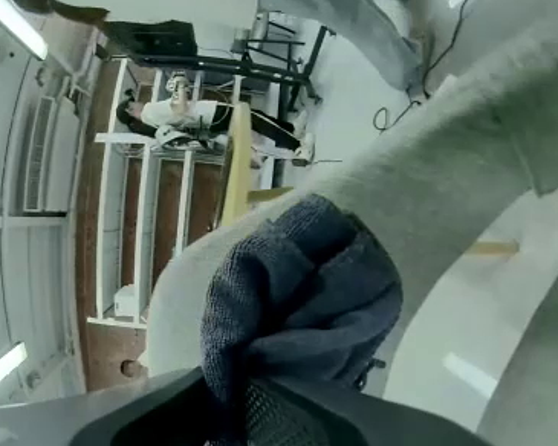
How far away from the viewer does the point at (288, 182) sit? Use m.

approximately 2.19 m

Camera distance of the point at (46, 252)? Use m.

approximately 1.95 m

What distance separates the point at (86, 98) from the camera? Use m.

approximately 2.14 m

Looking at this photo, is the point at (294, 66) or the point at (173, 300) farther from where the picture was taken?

the point at (294, 66)

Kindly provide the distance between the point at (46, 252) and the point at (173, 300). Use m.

approximately 3.26 m

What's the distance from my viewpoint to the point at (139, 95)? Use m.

approximately 2.41 m

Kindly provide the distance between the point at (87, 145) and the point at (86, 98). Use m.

approximately 0.63 m

